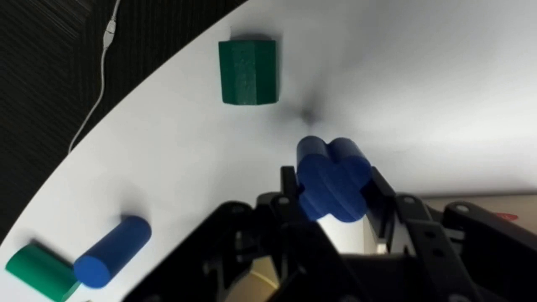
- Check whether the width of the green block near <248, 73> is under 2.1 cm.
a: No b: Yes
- a
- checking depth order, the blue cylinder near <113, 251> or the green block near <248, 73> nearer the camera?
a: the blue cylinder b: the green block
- b
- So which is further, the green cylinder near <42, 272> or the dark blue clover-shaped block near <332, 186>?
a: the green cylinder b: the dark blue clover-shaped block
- a
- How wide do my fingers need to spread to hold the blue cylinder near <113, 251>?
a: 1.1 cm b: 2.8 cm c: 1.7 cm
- b
